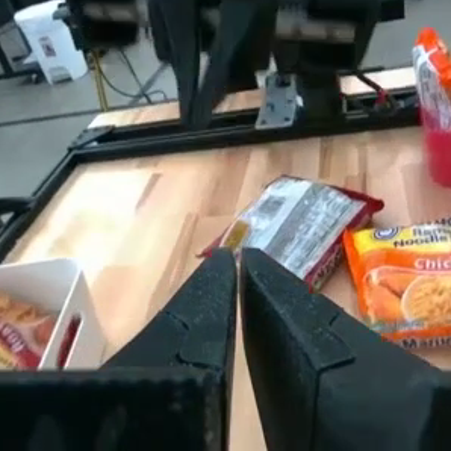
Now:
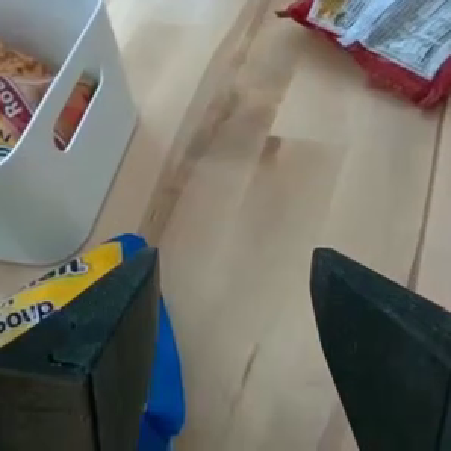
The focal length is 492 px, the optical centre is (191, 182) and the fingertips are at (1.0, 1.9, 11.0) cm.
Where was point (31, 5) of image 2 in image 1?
[28, 273]
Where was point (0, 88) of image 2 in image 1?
[9, 332]
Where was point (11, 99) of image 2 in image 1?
[16, 338]
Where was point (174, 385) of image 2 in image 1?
out of view
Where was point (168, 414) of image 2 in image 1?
out of view
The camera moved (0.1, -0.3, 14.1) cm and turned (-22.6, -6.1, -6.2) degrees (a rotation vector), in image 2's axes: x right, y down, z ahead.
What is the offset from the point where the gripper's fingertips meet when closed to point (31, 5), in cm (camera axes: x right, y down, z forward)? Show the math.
Match in image 1: (28, 273)
Lens distortion: small
Without the rotation = (28, 273) rotated by (22.6, 6.1, 6.2) degrees = (85, 61)
Disparity in y = 61 − 5 = 56 px
Pixels from centre = 61 − 182 = -121 px
Depth = (focal length × move down − pixels from centre × move ahead) ÷ disparity = (492 × (-0.3) − (-121) × 14.1) ÷ 56 = (-147.6 − (-1706.1)) ÷ 56 = 1558.5 ÷ 56 = 27.8 cm
Right of the camera ≈ -9.2 cm
Down from the camera ≈ -10.2 cm
From the fingertips = (right, down, depth) − fingertips = (-9.2, -10.2, 27.8) − (1.0, 1.9, 11.0) = (-10.2, -12.1, 16.8) cm
Between the fingers? no
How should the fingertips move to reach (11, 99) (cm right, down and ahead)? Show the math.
Match in image 1: (16, 338)
Lens distortion: small
Without the rotation = (16, 338) rotated by (22.6, 6.1, 6.2) degrees = (74, 122)
Disparity in x = 74 − 11 = 63 px
Pixels from centre = 74 − 191 = -117 px
Depth = (focal length × move right − pixels from centre × move ahead) ÷ disparity = (492 × 0.1 − (-117) × 14.1) ÷ 63 = (49.2 − (-1649.7)) ÷ 63 = 1698.9 ÷ 63 = 27.0 cm
Right of the camera = (x − centre x) × depth ÷ focal length = (11 − 191) × 27.0 ÷ 492 = -9.9 cm
Down from the camera = (y − centre y) × depth ÷ focal length = (99 − 182) × 27.0 ÷ 492 = -4.6 cm
From the fingertips = (right, down, depth) − fingertips = (-9.9, -4.6, 27.0) − (1.0, 1.9, 11.0) = (-10.9, -6.5, 16.0) cm
Between the fingers? no
